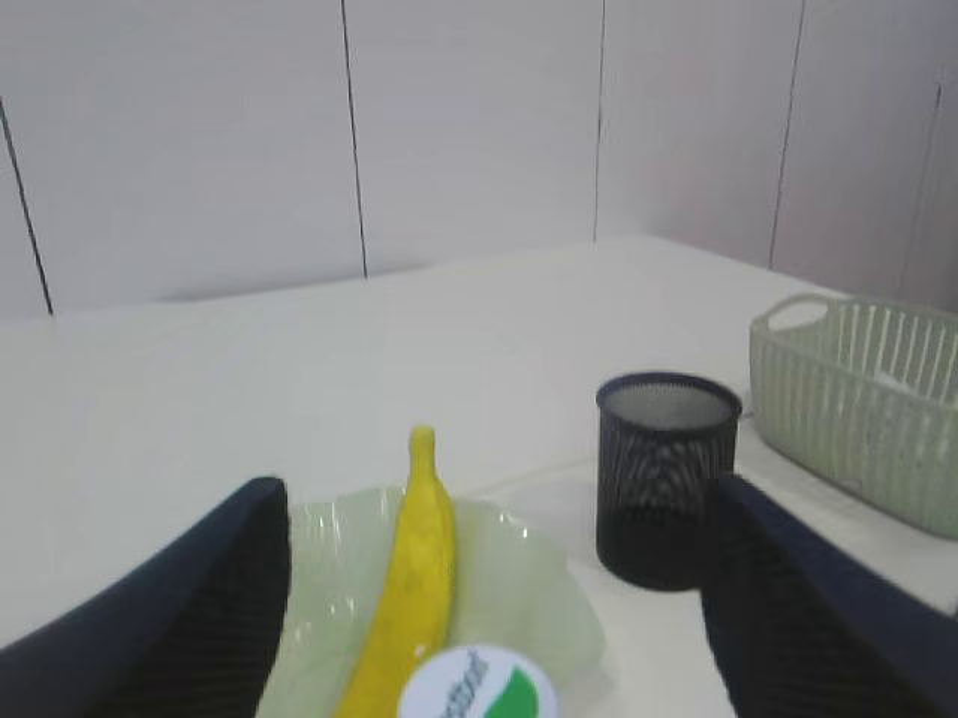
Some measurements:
- up or down, end-effector frame, gripper line to the cap at (476, 685), how far
A rough figure will do. Tell me briefly.
- Should be 0.05 m down.
- Camera-to-cap at (476, 685) range? A rough figure will do. Tell me briefly.
- Roughly 0.15 m from the viewpoint.
